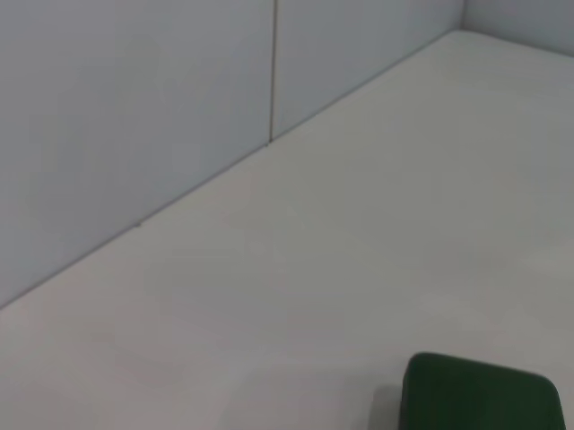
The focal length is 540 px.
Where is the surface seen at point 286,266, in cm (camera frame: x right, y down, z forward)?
(0.3, 3.0, 33.0)

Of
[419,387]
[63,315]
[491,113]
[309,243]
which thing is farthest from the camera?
[491,113]

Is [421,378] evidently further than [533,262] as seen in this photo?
No

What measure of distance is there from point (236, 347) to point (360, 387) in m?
0.065

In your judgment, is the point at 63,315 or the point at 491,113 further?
the point at 491,113

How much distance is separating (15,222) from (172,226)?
3.89 inches

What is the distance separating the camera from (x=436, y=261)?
0.340m

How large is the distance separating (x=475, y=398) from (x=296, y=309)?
0.105 metres

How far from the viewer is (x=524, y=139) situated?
1.528ft

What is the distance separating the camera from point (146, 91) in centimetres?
31.1

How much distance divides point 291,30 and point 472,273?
0.213 m

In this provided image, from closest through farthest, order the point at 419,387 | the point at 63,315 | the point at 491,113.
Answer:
the point at 419,387 < the point at 63,315 < the point at 491,113

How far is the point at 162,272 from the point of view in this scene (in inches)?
12.60

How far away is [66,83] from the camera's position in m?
0.267

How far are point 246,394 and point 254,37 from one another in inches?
9.15

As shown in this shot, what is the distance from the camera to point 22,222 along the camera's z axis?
281 mm

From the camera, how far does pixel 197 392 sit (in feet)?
0.850

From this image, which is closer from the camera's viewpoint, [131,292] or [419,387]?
[419,387]

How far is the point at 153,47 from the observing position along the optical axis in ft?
0.988

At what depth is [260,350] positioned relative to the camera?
11.02 inches

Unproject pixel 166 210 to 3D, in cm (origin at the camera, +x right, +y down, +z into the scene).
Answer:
(-7.7, -0.5, 36.5)

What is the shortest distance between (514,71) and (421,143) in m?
0.195

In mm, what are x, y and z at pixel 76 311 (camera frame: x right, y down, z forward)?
(-109, 50, 294)
